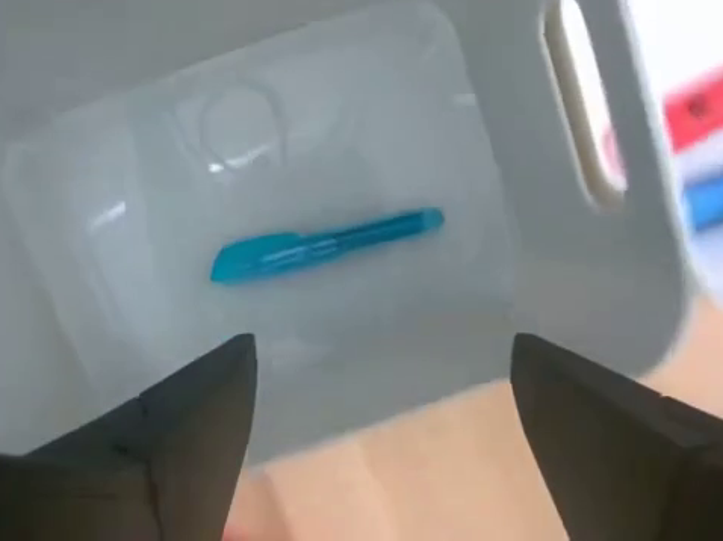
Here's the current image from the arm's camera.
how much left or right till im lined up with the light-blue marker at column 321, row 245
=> 1.9 centimeters to the left.
